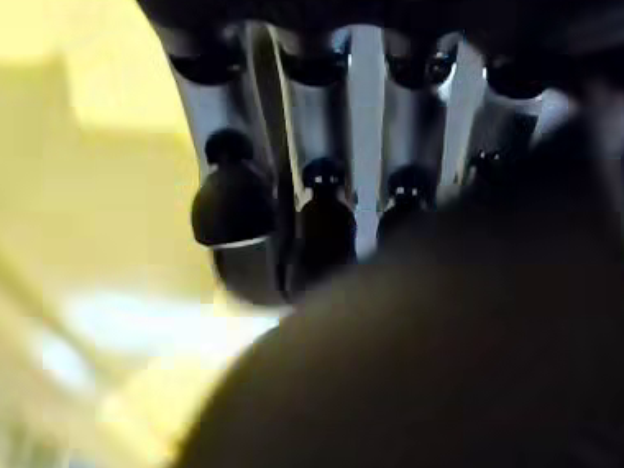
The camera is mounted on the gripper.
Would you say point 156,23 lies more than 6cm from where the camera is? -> yes
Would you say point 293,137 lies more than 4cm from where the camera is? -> yes
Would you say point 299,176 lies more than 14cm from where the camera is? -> no
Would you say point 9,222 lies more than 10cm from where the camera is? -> yes
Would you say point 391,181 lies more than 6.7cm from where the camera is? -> yes
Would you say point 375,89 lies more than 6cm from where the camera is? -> yes
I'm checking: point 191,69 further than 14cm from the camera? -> no
